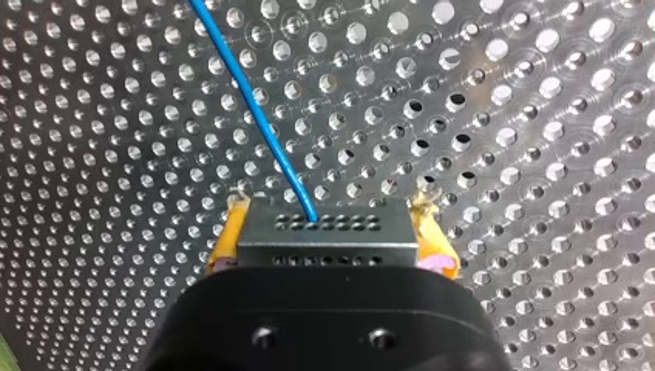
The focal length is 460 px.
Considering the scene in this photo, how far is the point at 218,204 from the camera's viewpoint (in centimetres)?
29.6

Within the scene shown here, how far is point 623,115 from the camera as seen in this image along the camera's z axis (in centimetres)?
19.8

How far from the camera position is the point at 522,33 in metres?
0.20

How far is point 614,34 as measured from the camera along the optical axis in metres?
0.19

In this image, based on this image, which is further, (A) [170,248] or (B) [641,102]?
(A) [170,248]

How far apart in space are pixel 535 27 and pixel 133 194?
0.851 feet

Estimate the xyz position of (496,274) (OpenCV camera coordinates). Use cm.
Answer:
(9.3, 4.6, 25.3)

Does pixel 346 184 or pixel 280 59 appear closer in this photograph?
pixel 280 59

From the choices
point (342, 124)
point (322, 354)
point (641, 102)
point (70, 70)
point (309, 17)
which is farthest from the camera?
point (70, 70)

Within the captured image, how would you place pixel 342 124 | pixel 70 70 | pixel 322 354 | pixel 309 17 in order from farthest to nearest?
pixel 70 70
pixel 342 124
pixel 309 17
pixel 322 354

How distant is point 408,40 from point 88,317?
1.166ft

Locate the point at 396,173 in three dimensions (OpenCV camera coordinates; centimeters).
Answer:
(3.7, -0.9, 24.5)

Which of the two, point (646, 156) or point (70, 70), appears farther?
point (70, 70)

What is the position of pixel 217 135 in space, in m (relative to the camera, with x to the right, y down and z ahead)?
(-0.064, -0.033, 0.271)

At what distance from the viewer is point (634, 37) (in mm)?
185

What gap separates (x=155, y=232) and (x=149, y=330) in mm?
104

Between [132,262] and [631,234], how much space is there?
319mm

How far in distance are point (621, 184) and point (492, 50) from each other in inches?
3.37

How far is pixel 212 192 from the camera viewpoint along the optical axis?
293mm

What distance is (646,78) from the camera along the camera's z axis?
189mm

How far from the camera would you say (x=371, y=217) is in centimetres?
12.1

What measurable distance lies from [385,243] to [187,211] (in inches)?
8.79

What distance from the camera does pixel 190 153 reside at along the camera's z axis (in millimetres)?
284
